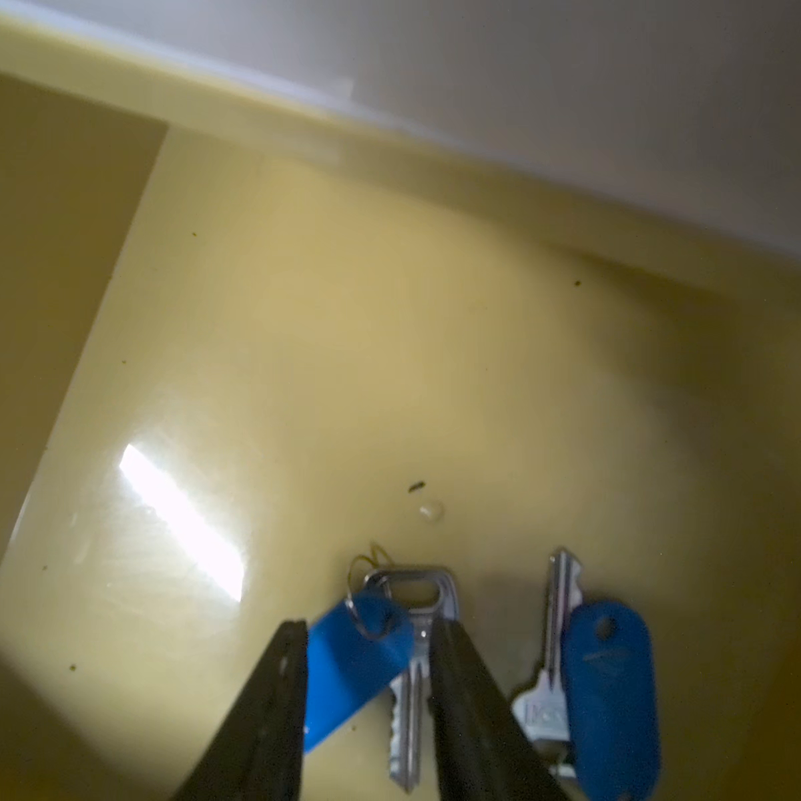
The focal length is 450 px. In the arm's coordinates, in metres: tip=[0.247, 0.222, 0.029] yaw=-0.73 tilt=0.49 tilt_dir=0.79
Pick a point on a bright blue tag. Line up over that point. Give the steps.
Bright blue tag: at (354, 653)
Where the gripper would land: (356, 616)
Offset right in the image ≈ 0.000 m
Offset up in the image ≈ -0.008 m
Image right, in the arm's axes = (cos(yaw), sin(yaw)) = (cos(-0.73), sin(-0.73)) = (0.745, -0.667)
Image up, in the arm's axes = (-sin(yaw), cos(yaw)) = (0.667, 0.745)
Move = offset right × image right + offset up × image up = 0.000 × (0.745, -0.667) + (-0.008) × (0.667, 0.745) = (-0.005, -0.006) m
New position = tip + move = (0.247, 0.222) + (-0.005, -0.006) = (0.242, 0.216) m
Distance to move = √((-0.005)² + (-0.006)²) = 0.008 m
Already lined up (within 0.02 m)? 0.008 < 0.02, so yes
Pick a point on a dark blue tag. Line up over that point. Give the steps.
Dark blue tag: at (611, 694)
Where the gripper would land: (356, 616)
Offset right in the image ≈ 0.063 m
Offset up in the image ≈ -0.018 m
Image right, in the arm's axes = (cos(yaw), sin(yaw)) = (cos(-0.73), sin(-0.73)) = (0.745, -0.667)
Image up, in the arm's axes = (-sin(yaw), cos(yaw)) = (0.667, 0.745)
Move = offset right × image right + offset up × image up = 0.063 × (0.745, -0.667) + (-0.018) × (0.667, 0.745) = (0.035, -0.055) m
New position = tip + move = (0.247, 0.222) + (0.035, -0.055) = (0.282, 0.167) m
Distance to move = √(0.035² + (-0.055)²) = 0.065 m
Already lined up (within 0.02 m)? 0.065 ≥ 0.02, so no
